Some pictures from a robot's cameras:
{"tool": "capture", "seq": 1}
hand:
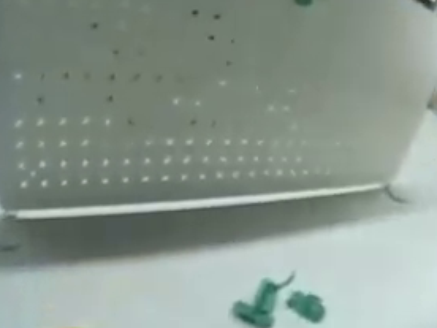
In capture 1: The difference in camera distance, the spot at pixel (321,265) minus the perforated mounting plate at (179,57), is 0.055 m.
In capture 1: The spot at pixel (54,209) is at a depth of 0.386 m.
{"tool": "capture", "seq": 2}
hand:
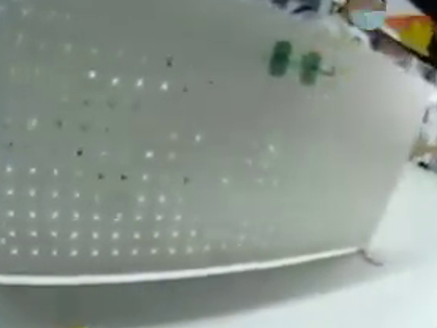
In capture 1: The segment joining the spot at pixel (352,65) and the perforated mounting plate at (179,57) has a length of 0.254 m.
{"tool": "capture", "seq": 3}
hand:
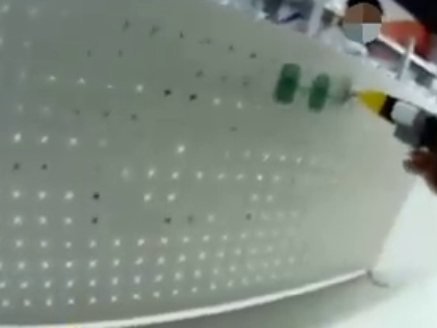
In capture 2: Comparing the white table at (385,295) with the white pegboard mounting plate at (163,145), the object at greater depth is the white table.
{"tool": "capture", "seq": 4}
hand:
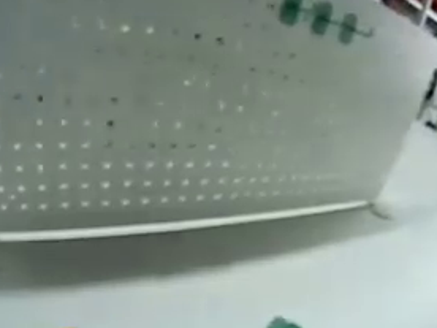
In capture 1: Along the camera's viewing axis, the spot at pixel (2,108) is 0.299 m out.
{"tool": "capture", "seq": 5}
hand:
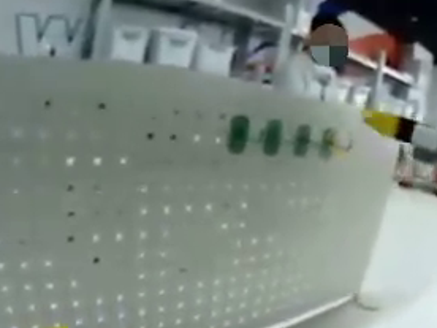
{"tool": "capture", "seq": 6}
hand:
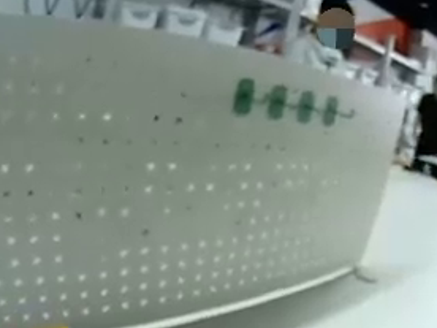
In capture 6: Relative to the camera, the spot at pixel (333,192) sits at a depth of 0.523 m.
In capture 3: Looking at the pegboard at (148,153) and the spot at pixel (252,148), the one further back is the spot at pixel (252,148).
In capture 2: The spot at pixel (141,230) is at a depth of 0.395 m.
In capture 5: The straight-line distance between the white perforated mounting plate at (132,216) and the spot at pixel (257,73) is 2.900 m.
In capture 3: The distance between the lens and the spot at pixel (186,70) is 0.292 m.
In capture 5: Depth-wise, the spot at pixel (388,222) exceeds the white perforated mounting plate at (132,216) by 0.815 m.
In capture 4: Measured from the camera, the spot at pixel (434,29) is 3.471 m away.
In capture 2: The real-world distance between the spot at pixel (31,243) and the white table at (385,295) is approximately 0.550 m.
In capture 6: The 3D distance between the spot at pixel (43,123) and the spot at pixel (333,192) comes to 0.433 m.
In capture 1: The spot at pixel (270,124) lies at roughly 0.447 m from the camera.
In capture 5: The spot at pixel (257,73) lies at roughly 3.054 m from the camera.
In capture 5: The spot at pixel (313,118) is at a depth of 0.427 m.
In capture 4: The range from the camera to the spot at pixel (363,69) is 0.455 m.
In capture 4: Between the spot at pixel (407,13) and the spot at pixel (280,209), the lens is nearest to the spot at pixel (280,209).
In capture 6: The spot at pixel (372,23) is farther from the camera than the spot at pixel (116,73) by 3.547 m.
